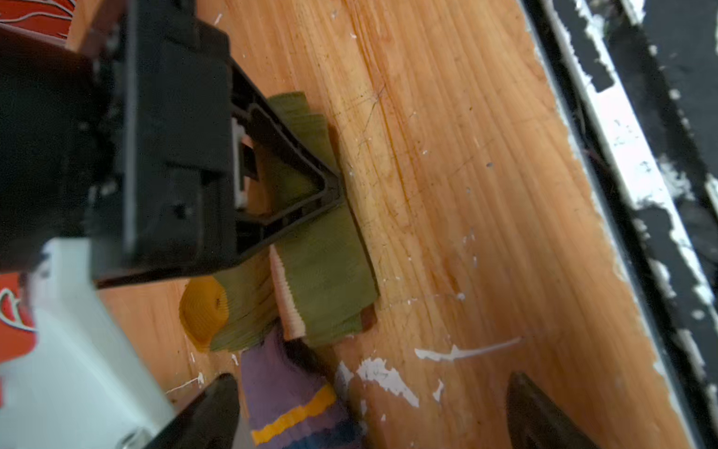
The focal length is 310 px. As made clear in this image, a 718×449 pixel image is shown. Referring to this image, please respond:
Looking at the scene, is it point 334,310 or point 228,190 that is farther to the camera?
point 334,310

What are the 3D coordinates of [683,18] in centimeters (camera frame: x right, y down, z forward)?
(9.4, -5.6, 8.5)

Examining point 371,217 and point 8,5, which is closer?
point 371,217

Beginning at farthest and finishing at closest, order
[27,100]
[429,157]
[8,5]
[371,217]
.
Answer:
[8,5] > [371,217] > [429,157] > [27,100]

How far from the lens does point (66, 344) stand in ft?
0.25

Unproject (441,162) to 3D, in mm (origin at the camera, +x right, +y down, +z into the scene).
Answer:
(36, -25, 134)

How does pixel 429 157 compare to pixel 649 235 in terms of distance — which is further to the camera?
pixel 429 157

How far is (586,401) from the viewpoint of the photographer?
0.11 metres

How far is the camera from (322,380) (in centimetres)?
18.3

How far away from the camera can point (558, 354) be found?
0.371 ft

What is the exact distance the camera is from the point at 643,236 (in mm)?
97

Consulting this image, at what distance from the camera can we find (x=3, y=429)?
0.08m

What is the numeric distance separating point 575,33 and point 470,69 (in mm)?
35

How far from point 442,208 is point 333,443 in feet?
0.45

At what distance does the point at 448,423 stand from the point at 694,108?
14.1 centimetres

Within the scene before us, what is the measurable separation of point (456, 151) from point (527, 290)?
0.06m

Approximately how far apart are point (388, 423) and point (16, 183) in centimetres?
16.9

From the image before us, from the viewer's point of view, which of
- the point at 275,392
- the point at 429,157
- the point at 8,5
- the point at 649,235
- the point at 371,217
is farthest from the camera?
the point at 8,5

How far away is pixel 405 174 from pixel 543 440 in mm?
101

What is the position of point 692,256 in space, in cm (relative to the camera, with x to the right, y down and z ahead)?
(9.9, 0.9, 9.1)

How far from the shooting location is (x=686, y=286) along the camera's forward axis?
0.09 m

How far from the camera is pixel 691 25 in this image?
0.09 meters

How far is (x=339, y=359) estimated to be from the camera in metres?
0.19
